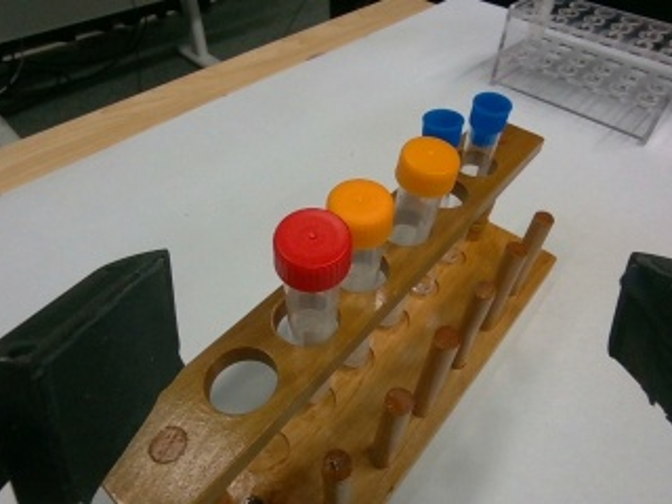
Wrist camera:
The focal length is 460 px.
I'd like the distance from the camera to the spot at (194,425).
The spot at (194,425) is at a depth of 13.2 cm.
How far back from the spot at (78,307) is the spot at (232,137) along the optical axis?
The depth gap between the spot at (78,307) and the farther spot at (232,137) is 31.8 cm.
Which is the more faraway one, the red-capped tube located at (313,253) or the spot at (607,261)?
Of the red-capped tube located at (313,253) and the spot at (607,261), the more distant from the viewpoint is the spot at (607,261).
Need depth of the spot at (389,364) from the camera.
Looking through the camera, the spot at (389,364) is about 22.3 cm away.
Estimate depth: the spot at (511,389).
In camera coordinates, the spot at (511,389) has a depth of 23.1 cm.
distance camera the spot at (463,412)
The distance between the lens and the spot at (463,412) is 22.3 cm.
